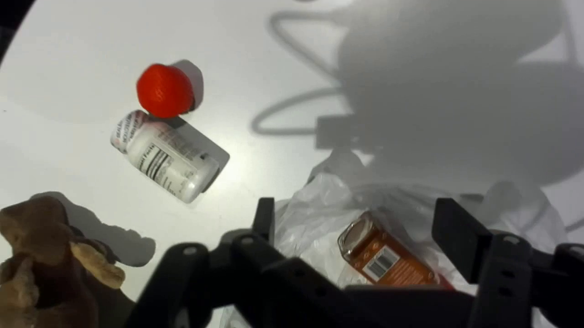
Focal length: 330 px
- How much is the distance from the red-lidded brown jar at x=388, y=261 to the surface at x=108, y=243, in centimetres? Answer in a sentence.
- They're about 27.5 centimetres apart.
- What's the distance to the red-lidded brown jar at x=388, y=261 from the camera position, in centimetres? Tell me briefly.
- Estimated at 28.3 centimetres.
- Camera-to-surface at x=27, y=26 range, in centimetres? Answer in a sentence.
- I'd say 30.4 centimetres.
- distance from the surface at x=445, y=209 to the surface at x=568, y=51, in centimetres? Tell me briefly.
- Roughly 25.2 centimetres in a straight line.
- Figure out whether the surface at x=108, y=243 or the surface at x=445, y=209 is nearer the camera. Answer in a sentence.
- It looks like the surface at x=445, y=209 is nearer.
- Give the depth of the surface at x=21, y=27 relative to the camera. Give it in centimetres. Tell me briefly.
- Close to 30.5 centimetres.
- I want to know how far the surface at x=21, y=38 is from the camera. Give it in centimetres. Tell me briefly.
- Depth: 30.7 centimetres.
